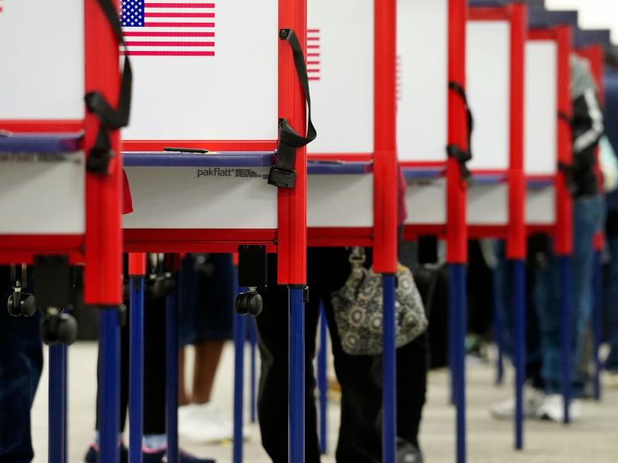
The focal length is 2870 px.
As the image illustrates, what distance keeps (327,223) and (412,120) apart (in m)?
1.54

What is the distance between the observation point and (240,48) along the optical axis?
5.72 m

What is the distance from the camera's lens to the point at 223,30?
5747 millimetres

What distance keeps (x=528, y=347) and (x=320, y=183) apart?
242 inches

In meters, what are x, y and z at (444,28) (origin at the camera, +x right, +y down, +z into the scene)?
(0.41, -0.61, 8.63)

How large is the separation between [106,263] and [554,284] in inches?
335

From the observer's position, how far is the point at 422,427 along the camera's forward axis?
11.6 meters

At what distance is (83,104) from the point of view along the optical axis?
169 inches

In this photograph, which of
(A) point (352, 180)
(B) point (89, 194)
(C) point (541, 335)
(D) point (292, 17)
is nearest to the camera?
(B) point (89, 194)

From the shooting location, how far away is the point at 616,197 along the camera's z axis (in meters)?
14.8

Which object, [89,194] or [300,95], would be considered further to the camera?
[300,95]

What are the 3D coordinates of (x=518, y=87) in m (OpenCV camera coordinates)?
(0.73, -0.50, 10.05)

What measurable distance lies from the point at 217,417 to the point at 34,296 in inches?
229

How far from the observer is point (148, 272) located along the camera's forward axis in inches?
294

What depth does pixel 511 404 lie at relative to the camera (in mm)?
12575

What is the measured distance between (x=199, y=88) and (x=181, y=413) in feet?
17.1

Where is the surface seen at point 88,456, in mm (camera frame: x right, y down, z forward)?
(-690, 704, 8979)

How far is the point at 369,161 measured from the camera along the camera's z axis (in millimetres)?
7142

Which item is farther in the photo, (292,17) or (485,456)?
(485,456)

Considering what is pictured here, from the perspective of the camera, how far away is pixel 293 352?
579cm

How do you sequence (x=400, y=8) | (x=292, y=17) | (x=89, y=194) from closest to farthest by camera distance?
(x=89, y=194), (x=292, y=17), (x=400, y=8)

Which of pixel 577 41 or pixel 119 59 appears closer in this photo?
pixel 119 59

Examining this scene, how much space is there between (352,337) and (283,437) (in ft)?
1.08
